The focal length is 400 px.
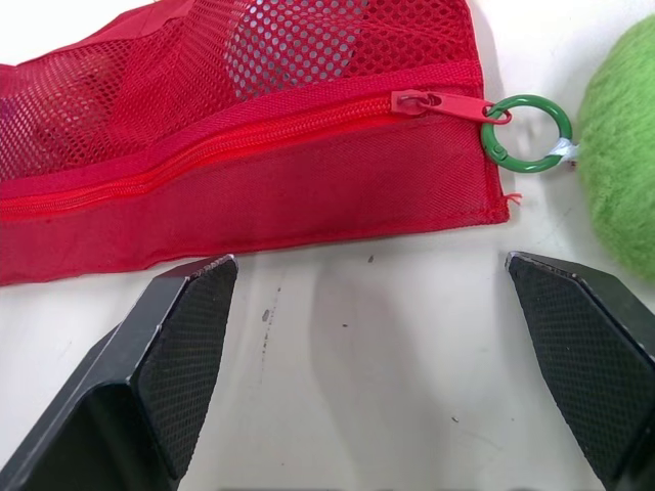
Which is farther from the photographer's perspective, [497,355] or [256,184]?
[256,184]

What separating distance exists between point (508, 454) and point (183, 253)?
0.11m

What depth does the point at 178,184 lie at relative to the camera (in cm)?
13.3

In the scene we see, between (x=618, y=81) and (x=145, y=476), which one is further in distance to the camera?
(x=618, y=81)

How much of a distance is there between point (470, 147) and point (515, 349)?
0.05m

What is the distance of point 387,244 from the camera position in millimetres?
112

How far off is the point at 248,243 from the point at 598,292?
94 mm

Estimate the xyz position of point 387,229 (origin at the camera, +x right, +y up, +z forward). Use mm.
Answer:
(17, 4, 113)

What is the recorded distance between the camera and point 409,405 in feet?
0.32

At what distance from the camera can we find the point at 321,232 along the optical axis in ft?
0.40

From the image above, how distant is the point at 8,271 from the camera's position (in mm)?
166

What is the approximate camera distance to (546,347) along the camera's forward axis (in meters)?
0.08

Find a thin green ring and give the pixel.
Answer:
(526, 130)

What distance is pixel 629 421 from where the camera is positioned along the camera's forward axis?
61 mm

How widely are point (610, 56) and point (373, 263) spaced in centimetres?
7.9

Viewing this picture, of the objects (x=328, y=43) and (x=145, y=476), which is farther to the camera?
(x=328, y=43)

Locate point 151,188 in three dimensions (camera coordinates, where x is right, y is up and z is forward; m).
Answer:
(-0.062, 0.019, 0.138)

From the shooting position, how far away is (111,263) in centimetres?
14.5
